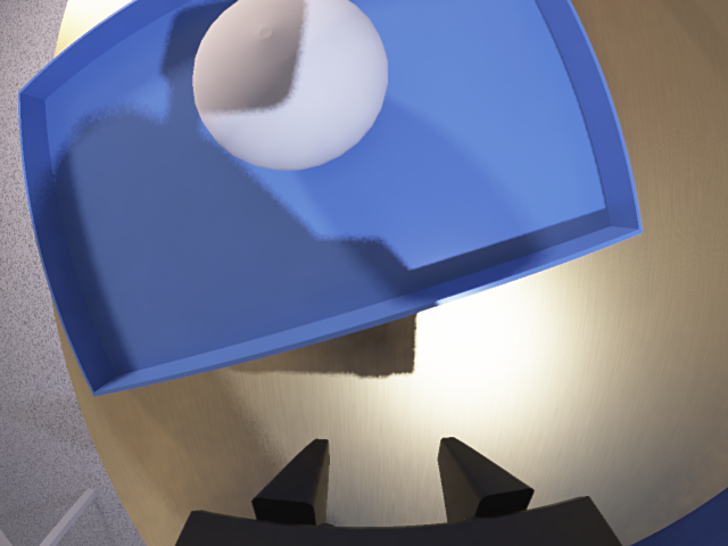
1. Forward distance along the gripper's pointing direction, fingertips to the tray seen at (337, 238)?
4.9 cm
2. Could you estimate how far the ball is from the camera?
7.7 cm
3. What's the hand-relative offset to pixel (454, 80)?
right by 3.3 cm / up by 14.4 cm / forward by 5.1 cm
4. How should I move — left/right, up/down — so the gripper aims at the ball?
left by 2.6 cm / up by 11.9 cm
